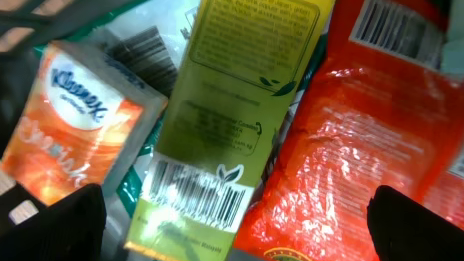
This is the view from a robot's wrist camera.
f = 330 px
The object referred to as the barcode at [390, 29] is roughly 3.1 centimetres long.
